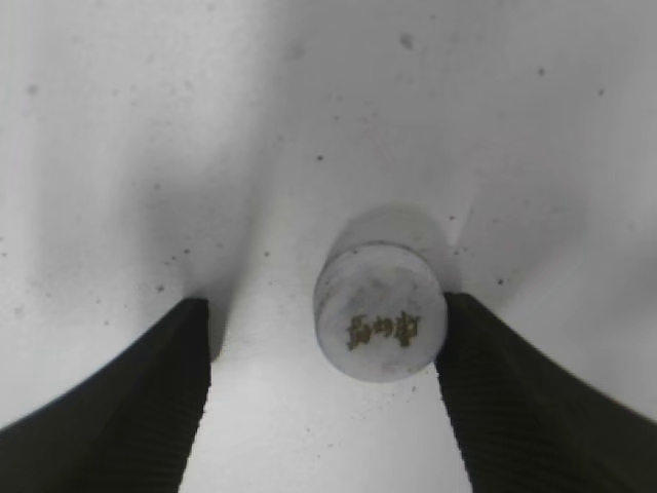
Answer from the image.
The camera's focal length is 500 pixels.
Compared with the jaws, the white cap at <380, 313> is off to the right.
